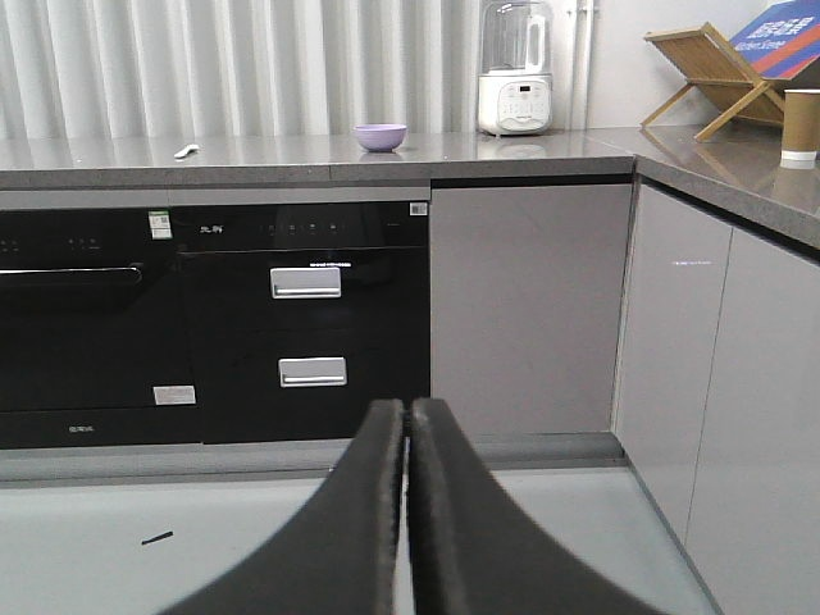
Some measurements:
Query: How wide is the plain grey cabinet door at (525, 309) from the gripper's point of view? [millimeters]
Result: 447 millimeters
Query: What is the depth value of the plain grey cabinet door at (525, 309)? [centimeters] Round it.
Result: 152 centimeters
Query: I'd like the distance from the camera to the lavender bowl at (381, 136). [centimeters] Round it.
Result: 151 centimeters
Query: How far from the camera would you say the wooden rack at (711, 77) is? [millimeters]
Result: 1716 millimeters
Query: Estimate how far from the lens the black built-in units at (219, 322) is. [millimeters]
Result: 1519 millimeters
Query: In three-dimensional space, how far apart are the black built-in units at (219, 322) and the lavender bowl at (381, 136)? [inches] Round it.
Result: 23 inches
